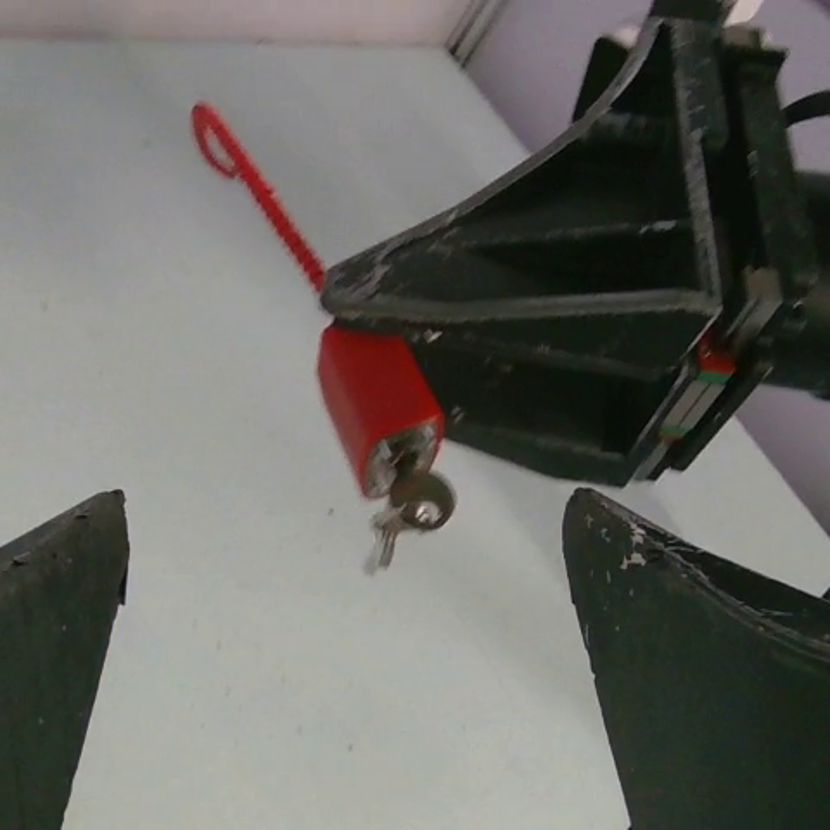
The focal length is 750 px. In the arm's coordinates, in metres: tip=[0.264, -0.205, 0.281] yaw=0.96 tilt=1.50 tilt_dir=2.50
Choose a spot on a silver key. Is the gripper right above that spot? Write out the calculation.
Silver key: pixel (414, 505)
Going straight down, the gripper lands at: (113, 761)
Error right in the picture ≈ 0.016 m
Error up in the picture ≈ 0.005 m
Picture right, in the arm's axes = (cos(yaw), sin(yaw)) = (cos(0.96), sin(0.96)) = (0.574, 0.819)
Picture up, in the arm's axes = (-sin(yaw), cos(yaw)) = (-0.819, 0.574)
Move = error right * picture right + error up * picture up = 0.016 * (0.574, 0.819) + 0.005 * (-0.819, 0.574) = (0.005, 0.016) m
Target = tip + move = (0.264, -0.205) + (0.005, 0.016) = (0.269, -0.189) m
Length of the move = sqrt(0.005^2 + 0.016^2) = 0.017 m
Lined up (within 0.02 m)? 0.017 < 0.02, so yes
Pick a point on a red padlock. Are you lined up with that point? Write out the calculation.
Red padlock: pixel (376, 403)
Going straight down, the gripper lands at: (113, 761)
Error right in the picture ≈ 0.003 m
Error up in the picture ≈ 0.020 m
Picture right, in the arm's axes = (cos(yaw), sin(yaw)) = (cos(0.96), sin(0.96)) = (0.574, 0.819)
Picture up, in the arm's axes = (-sin(yaw), cos(yaw)) = (-0.819, 0.574)
Move = error right * picture right + error up * picture up = 0.003 * (0.574, 0.819) + 0.020 * (-0.819, 0.574) = (-0.015, 0.014) m
Target = tip + move = (0.264, -0.205) + (-0.015, 0.014) = (0.249, -0.191) m
Length of the move = sqrt((-0.015)^2 + 0.014^2) = 0.021 m
Lined up (within 0.02 m)? 0.021 >= 0.02, so no
